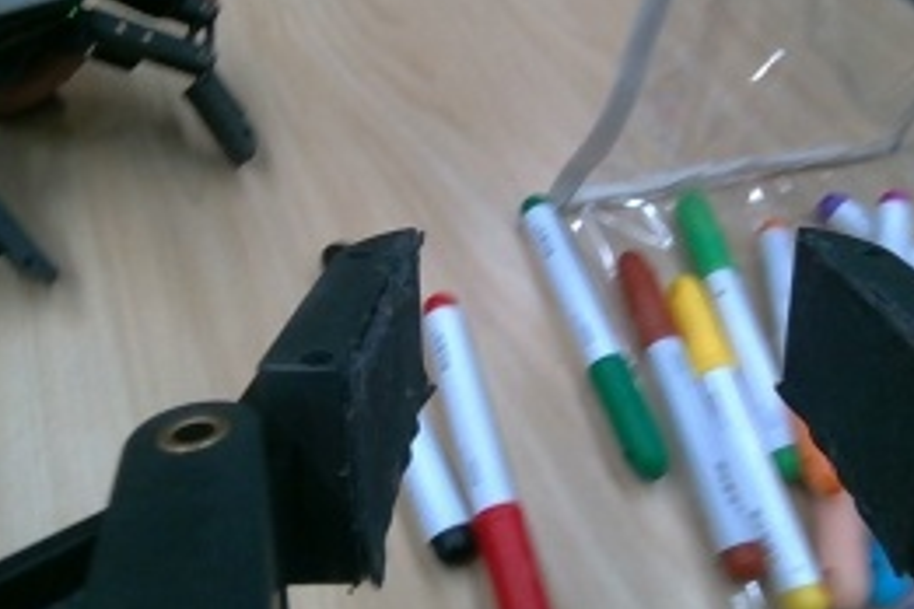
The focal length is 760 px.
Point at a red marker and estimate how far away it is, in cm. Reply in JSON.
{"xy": [726, 502], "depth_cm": 25.9}
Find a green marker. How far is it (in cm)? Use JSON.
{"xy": [611, 376], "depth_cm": 28.6}
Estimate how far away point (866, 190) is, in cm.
39.4
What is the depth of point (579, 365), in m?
0.303
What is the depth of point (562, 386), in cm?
29.6
